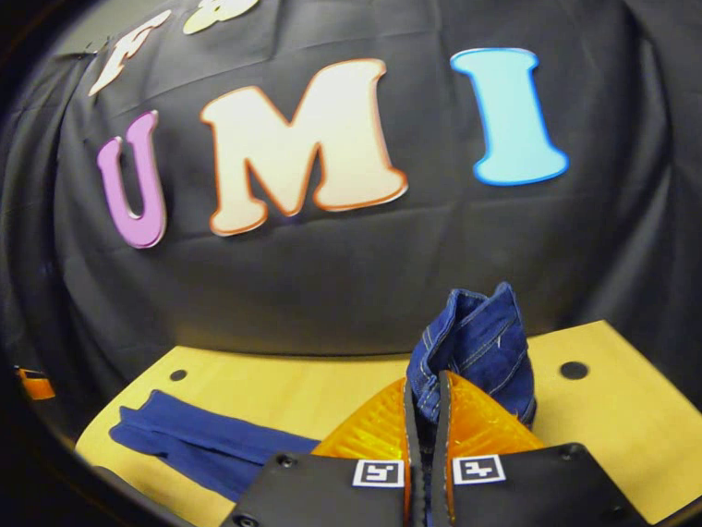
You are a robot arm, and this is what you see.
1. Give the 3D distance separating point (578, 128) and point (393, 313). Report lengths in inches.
Between point (578, 128) and point (393, 313), the distance is 20.3in.
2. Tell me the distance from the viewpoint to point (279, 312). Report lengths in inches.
The depth of point (279, 312) is 23.4in.
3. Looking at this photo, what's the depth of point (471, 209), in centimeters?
The z-distance from the camera to point (471, 209) is 43.8cm.
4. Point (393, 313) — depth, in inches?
The z-distance from the camera to point (393, 313) is 21.2in.
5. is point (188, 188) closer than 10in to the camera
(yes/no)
No
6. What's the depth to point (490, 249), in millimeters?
Looking through the camera, point (490, 249) is about 458mm away.
